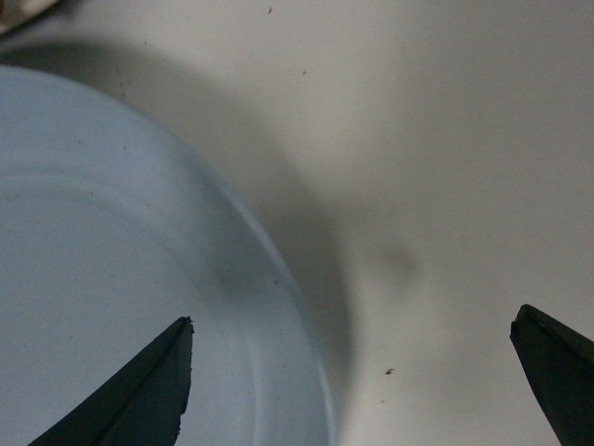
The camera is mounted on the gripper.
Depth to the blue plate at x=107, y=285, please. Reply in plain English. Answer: Around 14.0 centimetres.
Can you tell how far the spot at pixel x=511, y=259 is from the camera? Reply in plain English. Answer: The camera is 12.8 centimetres from the spot at pixel x=511, y=259.
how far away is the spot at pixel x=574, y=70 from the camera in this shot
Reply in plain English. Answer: Close to 12.5 centimetres.
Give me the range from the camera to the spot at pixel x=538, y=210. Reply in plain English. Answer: The camera is 12.7 centimetres from the spot at pixel x=538, y=210.
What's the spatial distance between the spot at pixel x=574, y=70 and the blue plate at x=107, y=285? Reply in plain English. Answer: Roughly 17.4 centimetres in a straight line.
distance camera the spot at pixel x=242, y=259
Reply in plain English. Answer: The camera is 12.7 centimetres from the spot at pixel x=242, y=259.
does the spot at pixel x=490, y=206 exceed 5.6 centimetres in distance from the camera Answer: Yes
